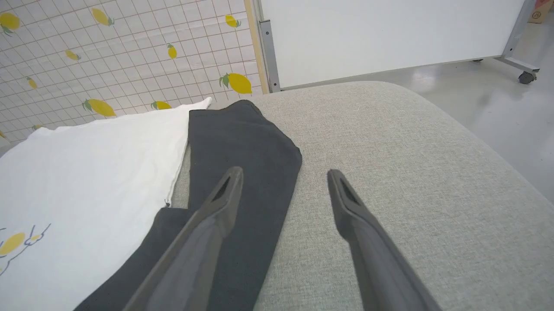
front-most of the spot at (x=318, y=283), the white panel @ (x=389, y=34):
The spot at (x=318, y=283)
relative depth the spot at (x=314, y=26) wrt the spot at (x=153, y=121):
498 millimetres
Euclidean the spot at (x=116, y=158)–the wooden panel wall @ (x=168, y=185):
Not in view
